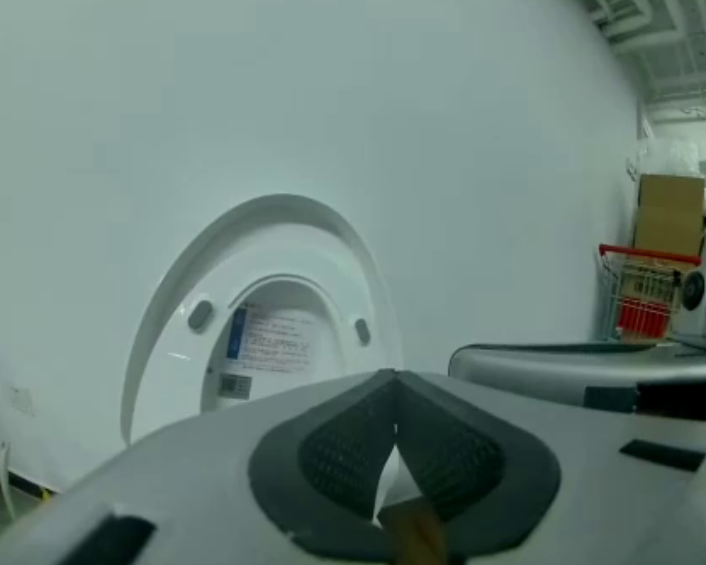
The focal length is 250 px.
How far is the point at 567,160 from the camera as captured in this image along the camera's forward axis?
0.655 m

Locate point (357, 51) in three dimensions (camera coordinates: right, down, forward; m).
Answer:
(-0.007, -0.444, 0.383)

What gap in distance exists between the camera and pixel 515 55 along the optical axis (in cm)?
49.0

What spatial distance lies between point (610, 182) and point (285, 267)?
146.0cm

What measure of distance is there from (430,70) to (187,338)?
0.688m

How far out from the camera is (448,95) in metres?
0.461

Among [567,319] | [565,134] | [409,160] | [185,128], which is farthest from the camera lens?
[567,319]

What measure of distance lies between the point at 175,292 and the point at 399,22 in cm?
67.2

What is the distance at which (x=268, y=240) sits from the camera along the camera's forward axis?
0.404 meters

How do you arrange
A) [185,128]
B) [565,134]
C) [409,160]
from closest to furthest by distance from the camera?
[185,128] < [409,160] < [565,134]

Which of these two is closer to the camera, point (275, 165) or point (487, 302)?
point (275, 165)

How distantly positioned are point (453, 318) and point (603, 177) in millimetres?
1054

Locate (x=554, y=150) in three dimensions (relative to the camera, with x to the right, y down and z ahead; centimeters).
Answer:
(65.8, -42.9, 61.8)

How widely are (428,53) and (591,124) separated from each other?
2.964 ft

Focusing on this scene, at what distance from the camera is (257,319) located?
0.400 metres

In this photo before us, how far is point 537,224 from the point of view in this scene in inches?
25.61

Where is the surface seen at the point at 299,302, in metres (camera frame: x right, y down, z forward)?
(-0.088, 0.034, 0.426)

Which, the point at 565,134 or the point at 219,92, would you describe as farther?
the point at 565,134

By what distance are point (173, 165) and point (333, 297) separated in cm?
33.8

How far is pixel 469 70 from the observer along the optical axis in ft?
1.508

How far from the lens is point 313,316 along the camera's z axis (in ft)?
1.428

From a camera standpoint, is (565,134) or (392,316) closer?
(392,316)

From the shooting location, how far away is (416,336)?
576 millimetres
